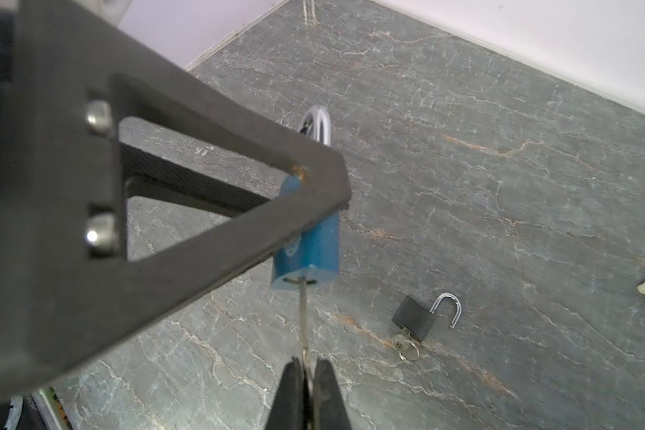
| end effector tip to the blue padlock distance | 33mm |
